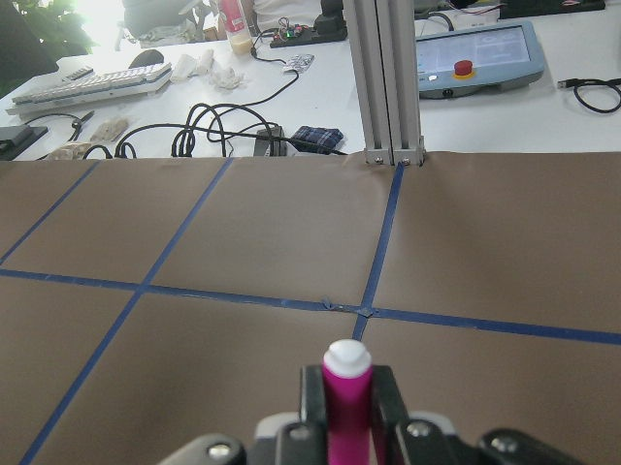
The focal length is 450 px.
Between the spot at (x=135, y=446) and the spot at (x=468, y=35), the more distant from the lens is the spot at (x=468, y=35).
For the spot at (x=247, y=184) versus the spot at (x=541, y=371), the deeper object is the spot at (x=247, y=184).
The difference in camera distance, the spot at (x=180, y=215) minus the spot at (x=400, y=24), is 5.9 in.
The spot at (x=508, y=257) is at a depth of 16.4 in.
Measured point to point, the spot at (x=135, y=446) and the spot at (x=541, y=371) are 12.6 in apart.
Measured in 3D, the distance from the spot at (x=180, y=215) to the spot at (x=247, y=184) is 3.7 in.
